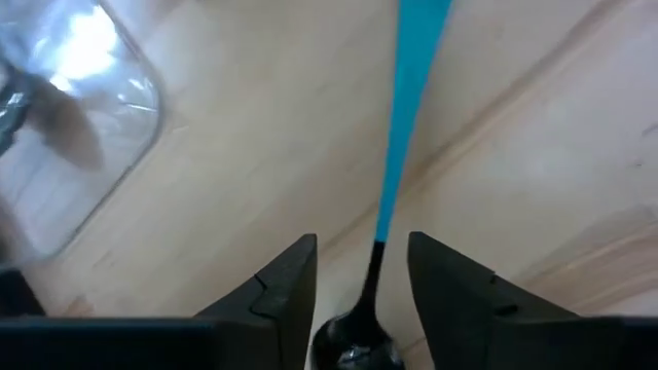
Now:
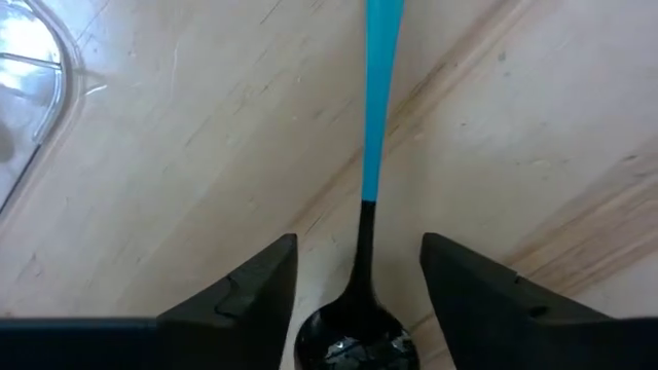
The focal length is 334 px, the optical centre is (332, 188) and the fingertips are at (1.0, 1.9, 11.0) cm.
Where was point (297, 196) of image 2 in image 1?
[327, 230]
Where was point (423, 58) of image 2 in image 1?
[434, 137]
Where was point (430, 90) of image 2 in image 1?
[437, 163]
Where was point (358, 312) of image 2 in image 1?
[363, 324]
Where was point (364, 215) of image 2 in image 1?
[375, 251]
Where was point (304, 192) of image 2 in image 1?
[333, 228]
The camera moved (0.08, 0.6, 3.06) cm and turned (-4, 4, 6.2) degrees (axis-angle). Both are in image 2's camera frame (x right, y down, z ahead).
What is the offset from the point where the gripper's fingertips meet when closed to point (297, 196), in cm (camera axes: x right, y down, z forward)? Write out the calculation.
Same point in image 1: (327, 230)
Lens distortion: small
With the camera's turn undone = (327, 230) rotated by (4, -4, -6.2) degrees = (307, 208)
Parallax in y = 208 - 196 = 12 px
Pixels from centre = 208 - 188 = 20 px
Depth = (focal length * move down - pixels from centre * move ahead) / parallax = (334 * 0.6 - 20 * 3.06) / 12 = (200.4 - 61.2) / 12 = 139.2 / 12 = 11.6 cm
Right of the camera = (x - centre x) * depth / focal length = (297 - 332) * 11.6 / 334 = -1.2 cm
Down from the camera = (y - centre y) * depth / focal length = (196 - 188) * 11.6 / 334 = 0.3 cm
Offset = (right, down, depth) - fingertips = (-1.2, 0.3, 11.6) - (1.0, 1.9, 11.0) = (-2.2, -1.6, 0.6) cm
Is that point where the fingertips would close? maybe
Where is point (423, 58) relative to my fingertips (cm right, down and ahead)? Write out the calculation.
Same point in image 1: (434, 137)
Lens distortion: small
With the camera's turn undone = (434, 137) rotated by (4, -4, -6.2) degrees = (403, 105)
Parallax in y = 105 - 58 = 47 px
Pixels from centre = 105 - 188 = -83 px
Depth = (focal length * move down - pixels from centre * move ahead) / parallax = (334 * 0.6 - (-83) * 3.06) / 47 = (200.4 - (-253.98)) / 47 = 454.38 / 47 = 9.7 cm
Right of the camera = (x - centre x) * depth / focal length = (423 - 332) * 9.7 / 334 = 2.6 cm
Down from the camera = (y - centre y) * depth / focal length = (58 - 188) * 9.7 / 334 = -3.8 cm
Offset = (right, down, depth) - fingertips = (2.6, -3.8, 9.7) - (1.0, 1.9, 11.0) = (1.6, -5.7, -1.3) cm
Is that point where the fingertips would close? no
